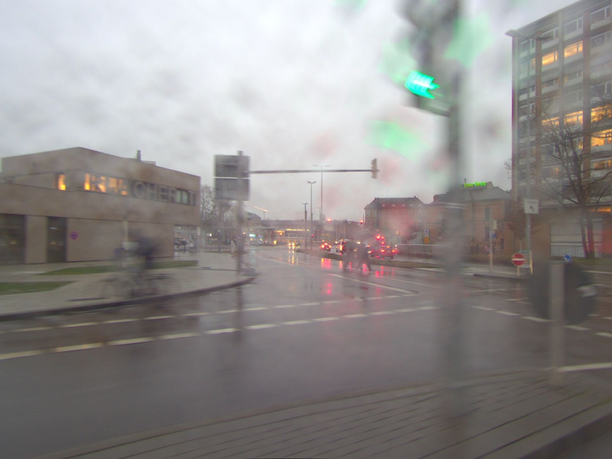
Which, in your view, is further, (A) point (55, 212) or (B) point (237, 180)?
(A) point (55, 212)

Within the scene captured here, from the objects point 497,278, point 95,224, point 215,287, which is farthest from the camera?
point 95,224

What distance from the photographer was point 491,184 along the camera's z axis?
20.6 meters

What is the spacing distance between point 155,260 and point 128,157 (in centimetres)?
2333

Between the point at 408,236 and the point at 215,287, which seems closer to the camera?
the point at 215,287

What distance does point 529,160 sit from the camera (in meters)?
19.9

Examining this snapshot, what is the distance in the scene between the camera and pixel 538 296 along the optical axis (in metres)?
3.71

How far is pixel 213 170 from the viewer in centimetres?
2009

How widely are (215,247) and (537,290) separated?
187 feet

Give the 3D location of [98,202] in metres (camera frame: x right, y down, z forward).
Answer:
(-14.87, -1.83, 26.44)

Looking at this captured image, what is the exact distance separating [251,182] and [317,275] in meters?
56.9

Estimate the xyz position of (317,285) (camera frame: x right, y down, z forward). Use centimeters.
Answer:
(220, 1093, 7570)

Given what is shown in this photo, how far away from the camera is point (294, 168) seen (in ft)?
68.4

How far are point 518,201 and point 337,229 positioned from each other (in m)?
56.5

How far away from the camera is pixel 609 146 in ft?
187

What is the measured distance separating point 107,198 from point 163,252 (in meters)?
21.7

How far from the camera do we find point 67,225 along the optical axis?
2425cm

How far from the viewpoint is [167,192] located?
32830mm

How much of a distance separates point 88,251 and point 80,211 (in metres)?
2.71

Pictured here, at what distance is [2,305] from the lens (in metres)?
7.87

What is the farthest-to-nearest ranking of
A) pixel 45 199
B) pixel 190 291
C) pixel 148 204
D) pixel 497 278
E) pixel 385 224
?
pixel 385 224
pixel 148 204
pixel 45 199
pixel 497 278
pixel 190 291

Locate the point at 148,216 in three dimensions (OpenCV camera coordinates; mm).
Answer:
(-13030, -1034, 30666)

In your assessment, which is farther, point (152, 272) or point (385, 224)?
point (385, 224)
